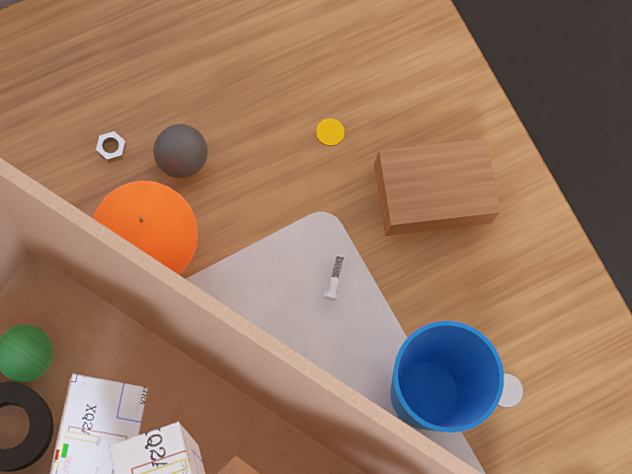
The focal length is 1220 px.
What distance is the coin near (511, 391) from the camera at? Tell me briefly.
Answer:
Roughly 88.6 centimetres.
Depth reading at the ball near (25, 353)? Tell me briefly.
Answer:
Close to 82.5 centimetres.
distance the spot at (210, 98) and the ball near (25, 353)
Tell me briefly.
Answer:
That's roughly 24.0 centimetres.
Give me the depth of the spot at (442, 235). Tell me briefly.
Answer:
Close to 91.4 centimetres.
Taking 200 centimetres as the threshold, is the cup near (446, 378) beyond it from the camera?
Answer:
nope
